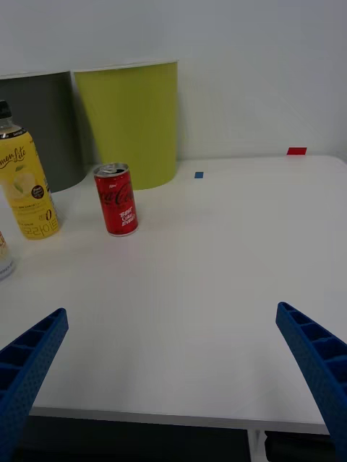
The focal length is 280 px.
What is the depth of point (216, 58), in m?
0.584
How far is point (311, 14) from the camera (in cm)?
52.9
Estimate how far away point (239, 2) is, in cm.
52.7
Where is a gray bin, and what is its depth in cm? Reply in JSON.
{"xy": [37, 131], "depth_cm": 53.3}
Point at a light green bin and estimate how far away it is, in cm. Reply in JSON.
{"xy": [130, 123], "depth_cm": 51.5}
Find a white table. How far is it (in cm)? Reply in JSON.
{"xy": [217, 274], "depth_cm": 36.0}
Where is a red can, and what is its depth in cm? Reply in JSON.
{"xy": [118, 200], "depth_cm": 41.5}
